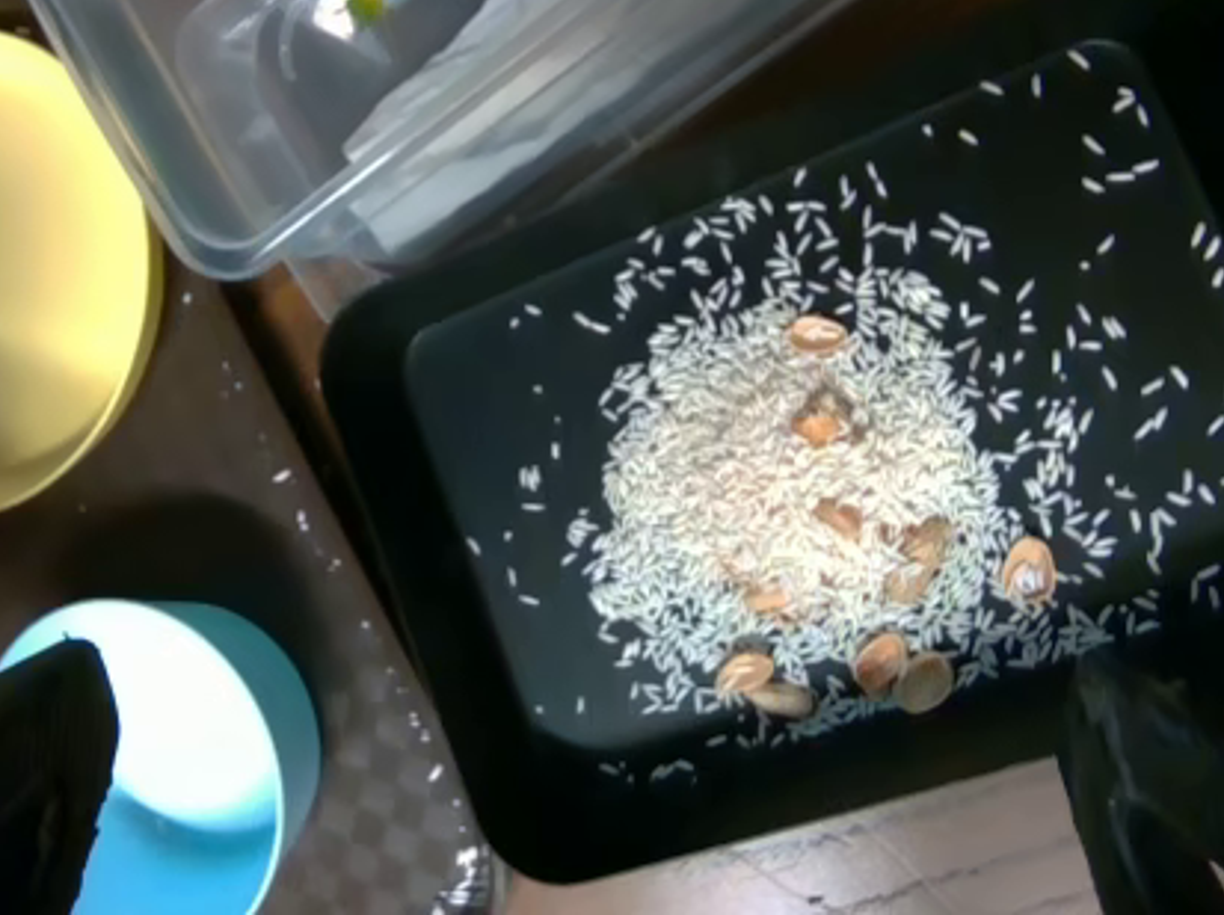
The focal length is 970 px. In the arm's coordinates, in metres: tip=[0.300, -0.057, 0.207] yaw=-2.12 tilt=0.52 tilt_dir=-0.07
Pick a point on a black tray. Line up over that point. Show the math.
Black tray: at (428, 371)
Going straight down, the gripper lands at: (752, 511)
Error right in the image: about -0.109 m
Error up in the image: about 0.044 m
Image right, in the arm's axes = (cos(yaw), sin(yaw)) = (cos(-2.12), sin(-2.12)) = (-0.522, -0.853)
Image up, in the arm's axes = (-sin(yaw), cos(yaw)) = (0.853, -0.522)
Move = error right * image right + error up * image up = -0.109 * (-0.522, -0.853) + 0.044 * (0.853, -0.522) = (0.094, 0.070) m
New position = tip + move = (0.300, -0.057) + (0.094, 0.070) = (0.394, 0.013) m
Distance to move = sqrt(0.094^2 + 0.070^2) = 0.117 m
Lined up before moving (within 0.02 m)? 0.117 >= 0.02, so no
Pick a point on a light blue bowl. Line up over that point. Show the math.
Light blue bowl: at (200, 824)
Going straight down, the gripper lands at: (752, 511)
Error right in the image: about -0.200 m
Error up in the image: about -0.123 m
Image right, in the arm's axes = (cos(yaw), sin(yaw)) = (cos(-2.12), sin(-2.12)) = (-0.522, -0.853)
Image up, in the arm's axes = (-sin(yaw), cos(yaw)) = (0.853, -0.522)
Move = error right * image right + error up * image up = -0.200 * (-0.522, -0.853) + (-0.123) * (0.853, -0.522) = (-0.001, 0.235) m
New position = tip + move = (0.300, -0.057) + (-0.001, 0.235) = (0.299, 0.178) m
Distance to move = sqrt((-0.001)^2 + 0.235^2) = 0.235 m
Lined up before moving (within 0.02 m)? 0.235 >= 0.02, so no
